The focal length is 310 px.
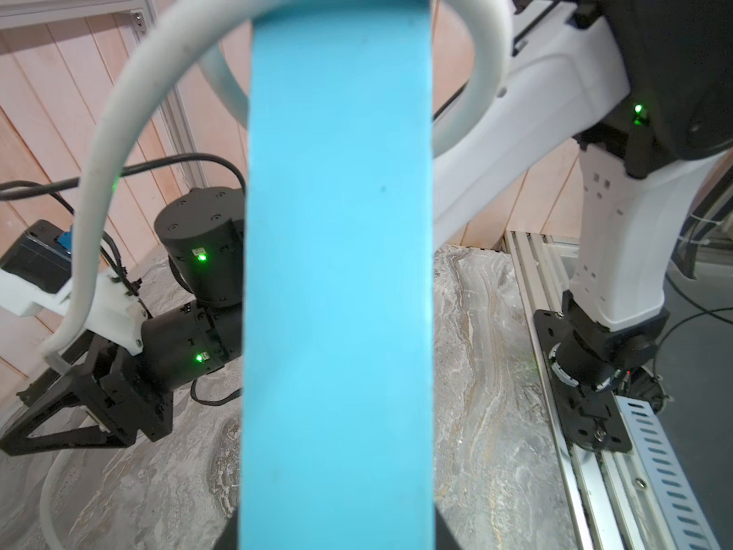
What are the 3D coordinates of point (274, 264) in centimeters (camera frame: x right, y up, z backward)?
(-1.7, 0.2, -5.5)

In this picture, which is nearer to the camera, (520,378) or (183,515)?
(183,515)

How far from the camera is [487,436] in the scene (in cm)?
39.2

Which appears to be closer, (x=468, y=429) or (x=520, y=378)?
(x=468, y=429)

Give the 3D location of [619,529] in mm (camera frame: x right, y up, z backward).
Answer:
(258, -246, -343)

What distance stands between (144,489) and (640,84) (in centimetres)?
52.0

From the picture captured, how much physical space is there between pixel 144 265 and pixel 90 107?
0.864 ft

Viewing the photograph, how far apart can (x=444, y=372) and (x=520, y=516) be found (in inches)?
6.40

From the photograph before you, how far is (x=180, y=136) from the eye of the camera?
61.6 centimetres

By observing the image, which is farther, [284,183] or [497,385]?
[497,385]

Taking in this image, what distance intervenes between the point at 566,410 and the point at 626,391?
0.104 metres

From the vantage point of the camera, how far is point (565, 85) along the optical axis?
17.9 cm

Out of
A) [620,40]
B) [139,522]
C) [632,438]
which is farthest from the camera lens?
[632,438]

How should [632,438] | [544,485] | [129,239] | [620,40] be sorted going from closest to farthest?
[620,40] → [544,485] → [632,438] → [129,239]

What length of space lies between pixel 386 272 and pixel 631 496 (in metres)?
0.470

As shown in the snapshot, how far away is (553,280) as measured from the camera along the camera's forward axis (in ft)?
1.948

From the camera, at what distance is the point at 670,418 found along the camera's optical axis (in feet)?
1.401

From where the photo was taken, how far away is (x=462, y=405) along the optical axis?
0.416 metres

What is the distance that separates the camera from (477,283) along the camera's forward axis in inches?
22.88

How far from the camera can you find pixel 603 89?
18.1 cm

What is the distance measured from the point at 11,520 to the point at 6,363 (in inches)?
7.84

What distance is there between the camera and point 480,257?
2.071ft

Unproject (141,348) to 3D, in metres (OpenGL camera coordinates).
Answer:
(-0.154, -0.047, -0.194)
